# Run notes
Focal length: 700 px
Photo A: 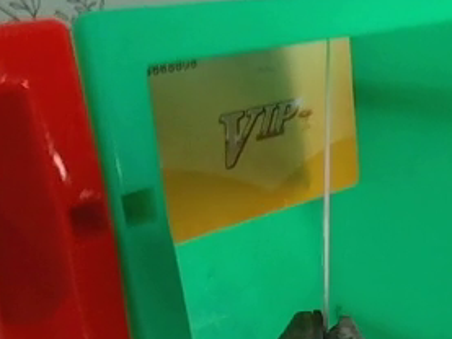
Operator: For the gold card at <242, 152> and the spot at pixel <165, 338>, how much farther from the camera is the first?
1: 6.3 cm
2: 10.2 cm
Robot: 1: 6.3 cm
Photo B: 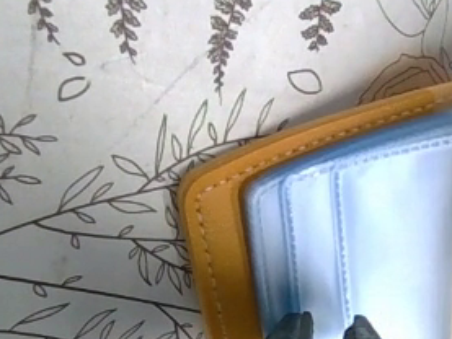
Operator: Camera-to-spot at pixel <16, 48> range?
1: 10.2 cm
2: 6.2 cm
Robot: 1: 10.2 cm
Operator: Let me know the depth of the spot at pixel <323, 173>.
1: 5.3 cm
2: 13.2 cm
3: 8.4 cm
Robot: 2: 13.2 cm
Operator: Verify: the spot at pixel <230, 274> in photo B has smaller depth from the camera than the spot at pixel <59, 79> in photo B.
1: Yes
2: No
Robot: 2: No
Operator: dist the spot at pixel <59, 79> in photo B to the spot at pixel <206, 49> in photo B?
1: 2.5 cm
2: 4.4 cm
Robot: 1: 2.5 cm
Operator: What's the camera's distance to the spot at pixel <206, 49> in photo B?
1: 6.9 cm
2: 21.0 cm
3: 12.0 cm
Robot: 3: 12.0 cm
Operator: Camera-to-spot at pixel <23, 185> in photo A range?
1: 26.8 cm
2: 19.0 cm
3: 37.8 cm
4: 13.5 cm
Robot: 4: 13.5 cm
